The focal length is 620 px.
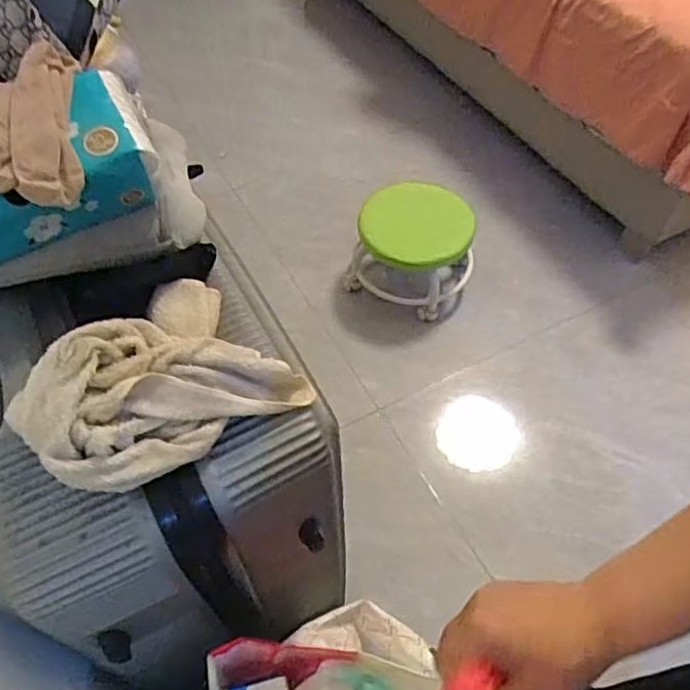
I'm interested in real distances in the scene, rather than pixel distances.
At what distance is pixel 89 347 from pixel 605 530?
3.559 ft

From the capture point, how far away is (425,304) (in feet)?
4.786

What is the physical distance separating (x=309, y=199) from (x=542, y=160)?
27.50 inches

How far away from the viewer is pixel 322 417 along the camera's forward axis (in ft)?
1.552

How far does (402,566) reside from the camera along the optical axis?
1.129 m

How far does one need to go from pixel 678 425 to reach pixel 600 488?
233 mm

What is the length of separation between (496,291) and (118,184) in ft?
3.845

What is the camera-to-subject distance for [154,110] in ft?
6.680

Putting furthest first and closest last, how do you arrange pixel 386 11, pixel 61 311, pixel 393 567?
pixel 386 11
pixel 393 567
pixel 61 311

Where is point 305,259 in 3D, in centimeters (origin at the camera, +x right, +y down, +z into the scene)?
(-10.8, -23.2, 168.3)

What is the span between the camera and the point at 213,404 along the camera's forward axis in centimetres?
42.5

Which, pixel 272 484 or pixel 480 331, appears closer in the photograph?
pixel 272 484

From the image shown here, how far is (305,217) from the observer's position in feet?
5.671

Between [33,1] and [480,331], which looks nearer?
[33,1]

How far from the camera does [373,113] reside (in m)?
2.216

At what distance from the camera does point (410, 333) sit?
146.1cm

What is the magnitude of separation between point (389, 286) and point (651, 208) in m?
0.712

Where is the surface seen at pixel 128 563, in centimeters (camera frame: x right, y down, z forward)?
(-15.0, 15.1, 41.8)

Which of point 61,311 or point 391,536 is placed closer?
point 61,311

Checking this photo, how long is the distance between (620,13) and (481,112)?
2.385 ft

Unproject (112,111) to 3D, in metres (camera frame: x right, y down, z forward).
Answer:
(-0.184, -0.185, 0.484)

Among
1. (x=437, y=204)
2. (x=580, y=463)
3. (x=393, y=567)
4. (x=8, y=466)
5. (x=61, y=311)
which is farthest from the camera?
(x=437, y=204)

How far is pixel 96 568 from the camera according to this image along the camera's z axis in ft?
1.336
